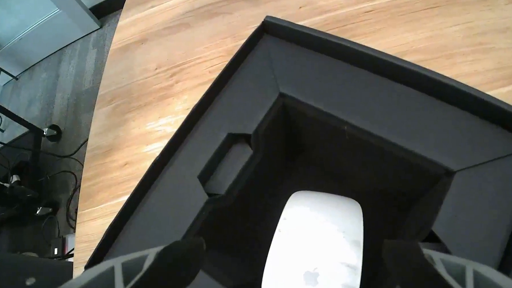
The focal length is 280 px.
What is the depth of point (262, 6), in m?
0.431
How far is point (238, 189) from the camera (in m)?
0.193
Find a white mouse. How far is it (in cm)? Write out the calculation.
Location: (314, 263)
Endpoints: (268, 253), (361, 270)
Apparent span = sqrt((361 - 268)**2 + (270 - 253)**2) = 95 px
True span ~ 5.7 cm
Distance from the camera = focal length * true span / apparent span = 280 * 5.7 / 95 = 16.8 cm
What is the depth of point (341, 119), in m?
0.176
